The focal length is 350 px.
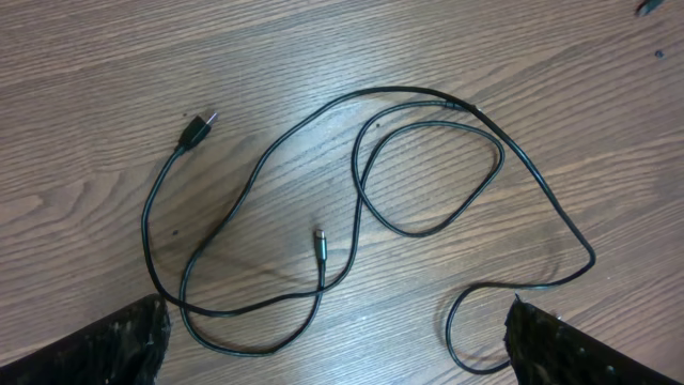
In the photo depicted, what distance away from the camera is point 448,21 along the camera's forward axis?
1.096 ft

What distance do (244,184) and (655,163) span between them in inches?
17.69

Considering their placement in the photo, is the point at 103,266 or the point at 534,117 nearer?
the point at 103,266

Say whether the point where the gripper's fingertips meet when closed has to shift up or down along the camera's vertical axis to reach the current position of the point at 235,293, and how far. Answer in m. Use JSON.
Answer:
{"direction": "down", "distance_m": 0.061}

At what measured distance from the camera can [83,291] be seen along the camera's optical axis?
30.6 cm

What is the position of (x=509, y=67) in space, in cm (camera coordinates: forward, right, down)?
(34.8, 16.8, -12.6)

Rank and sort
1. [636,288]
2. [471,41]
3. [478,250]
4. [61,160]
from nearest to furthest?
[61,160]
[471,41]
[478,250]
[636,288]

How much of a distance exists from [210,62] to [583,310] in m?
0.472

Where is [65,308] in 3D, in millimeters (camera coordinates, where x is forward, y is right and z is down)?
(305, -246, 102)

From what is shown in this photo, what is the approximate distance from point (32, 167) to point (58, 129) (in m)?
0.038

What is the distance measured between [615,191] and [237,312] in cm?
42.2

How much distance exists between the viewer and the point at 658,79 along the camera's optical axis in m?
0.377

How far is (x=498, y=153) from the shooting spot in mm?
356

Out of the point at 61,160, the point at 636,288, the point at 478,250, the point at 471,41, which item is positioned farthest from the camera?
the point at 636,288

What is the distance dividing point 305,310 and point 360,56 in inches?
9.82

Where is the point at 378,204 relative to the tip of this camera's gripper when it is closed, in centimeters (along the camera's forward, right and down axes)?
(24.6, 3.6, -2.2)

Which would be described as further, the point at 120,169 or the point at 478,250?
the point at 478,250

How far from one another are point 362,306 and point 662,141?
0.381 m

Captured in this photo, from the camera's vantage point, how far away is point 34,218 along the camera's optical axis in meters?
0.294

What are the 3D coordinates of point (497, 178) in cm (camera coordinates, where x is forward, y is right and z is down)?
(35.9, 16.0, -1.6)

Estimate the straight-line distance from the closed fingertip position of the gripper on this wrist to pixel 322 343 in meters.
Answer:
0.278

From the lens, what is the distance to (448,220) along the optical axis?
35.4 centimetres

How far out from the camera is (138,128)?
300 mm

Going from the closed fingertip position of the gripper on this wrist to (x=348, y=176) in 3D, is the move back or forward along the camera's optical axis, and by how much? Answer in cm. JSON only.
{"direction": "forward", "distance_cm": 23.8}

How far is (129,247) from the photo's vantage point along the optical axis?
30.9cm

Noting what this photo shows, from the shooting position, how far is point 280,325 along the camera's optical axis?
1.108 feet

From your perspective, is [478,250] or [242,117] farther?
[478,250]
